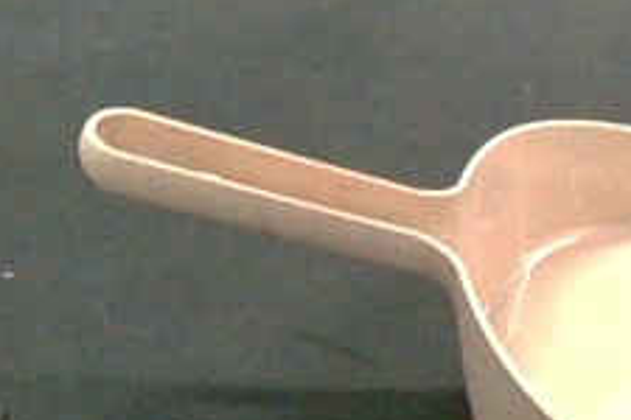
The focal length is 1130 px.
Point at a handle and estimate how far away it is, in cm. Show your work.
Location: (150, 158)
Opposite edges: (83, 140), (437, 235)
Apparent span = sqrt((437 - 83)^2 + (235 - 140)^2) = 367 px
Actual span ≈ 12.4 cm
Distance from the camera = focal length * actual span / apparent span = 1130 * 12.4 / 367 = 38.2 cm
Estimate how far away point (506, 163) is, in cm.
44.0
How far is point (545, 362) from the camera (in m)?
0.421
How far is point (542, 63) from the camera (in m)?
0.672
